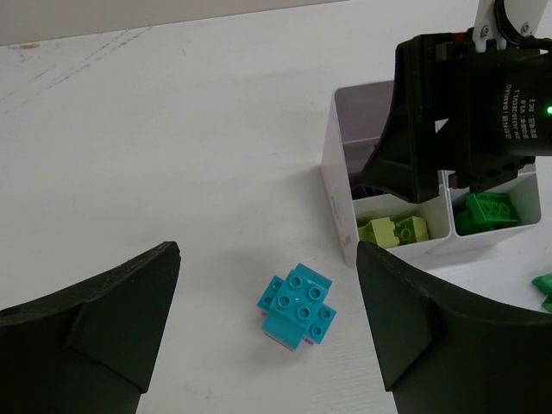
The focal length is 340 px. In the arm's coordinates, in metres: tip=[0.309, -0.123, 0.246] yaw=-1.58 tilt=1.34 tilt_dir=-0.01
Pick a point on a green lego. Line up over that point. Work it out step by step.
Green lego: pixel (410, 230)
Spot straight below the gripper: (270, 296)
Offset right in the picture ≈ 0.146 m
Offset up in the picture ≈ 0.086 m
Picture right, in the arm's axes = (cos(yaw), sin(yaw)) = (cos(-1.58), sin(-1.58)) = (-0.009, -1.000)
Picture up, in the arm's axes = (-sin(yaw), cos(yaw)) = (1.000, -0.009)
Move = offset right × picture right + offset up × picture up = 0.146 × (-0.009, -1.000) + 0.086 × (1.000, -0.009) = (0.085, -0.147) m
New position = tip + move = (0.309, -0.123) + (0.085, -0.147) = (0.394, -0.270) m
Length of the move = √(0.085² + (-0.147)²) = 0.170 m
Lined up before moving (within 0.02 m)? 0.170 ≥ 0.02, so no
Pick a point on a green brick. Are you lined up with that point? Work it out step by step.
Green brick: pixel (493, 210)
Spot straight below the gripper: (270, 296)
Offset right in the picture ≈ 0.226 m
Offset up in the picture ≈ 0.098 m
Picture right, in the arm's axes = (cos(yaw), sin(yaw)) = (cos(-1.58), sin(-1.58)) = (-0.009, -1.000)
Picture up, in the arm's axes = (-sin(yaw), cos(yaw)) = (1.000, -0.009)
Move = offset right × picture right + offset up × picture up = 0.226 × (-0.009, -1.000) + 0.098 × (1.000, -0.009) = (0.096, -0.227) m
New position = tip + move = (0.309, -0.123) + (0.096, -0.227) = (0.405, -0.350) m
Length of the move = √(0.096² + (-0.227)²) = 0.246 m
Lined up (within 0.02 m)? 0.246 ≥ 0.02, so no
